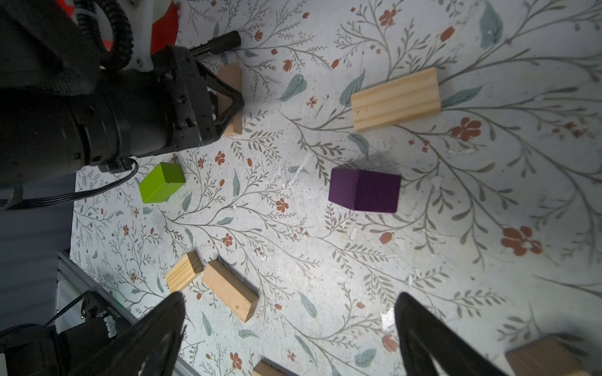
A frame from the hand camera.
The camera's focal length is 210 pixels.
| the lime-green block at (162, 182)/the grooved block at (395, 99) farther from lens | The lime-green block. |
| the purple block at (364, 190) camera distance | 16.0 centimetres. |
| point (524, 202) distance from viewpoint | 13.6 centimetres. |
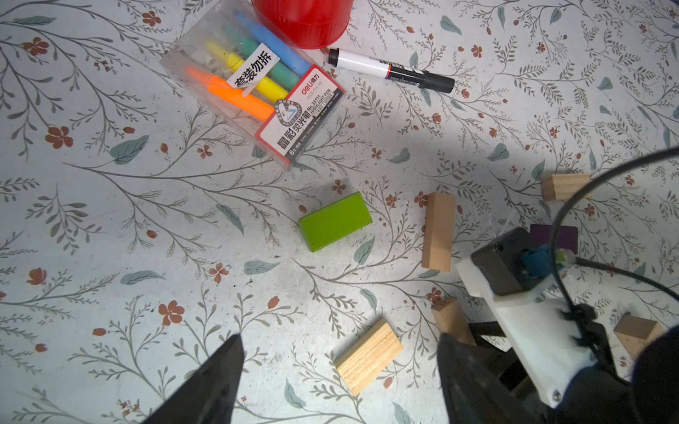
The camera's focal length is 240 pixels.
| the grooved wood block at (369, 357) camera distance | 21.8 centimetres. |
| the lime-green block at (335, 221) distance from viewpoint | 21.0 centimetres. |
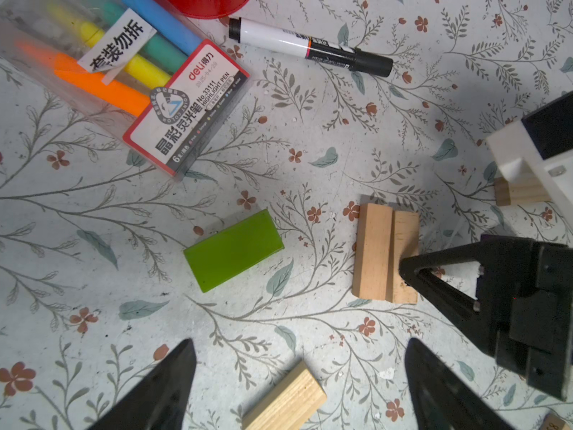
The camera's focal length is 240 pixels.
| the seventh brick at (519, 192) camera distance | 23.6 centimetres. |
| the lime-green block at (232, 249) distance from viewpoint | 16.5 centimetres. |
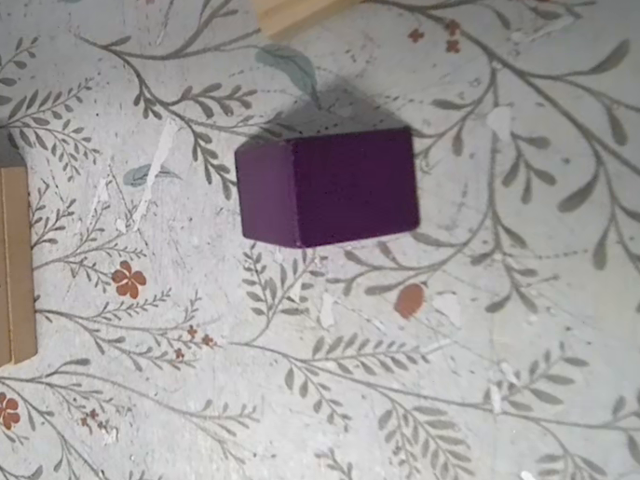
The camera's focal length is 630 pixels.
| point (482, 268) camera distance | 19.9 centimetres. |
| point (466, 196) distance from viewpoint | 19.7 centimetres. |
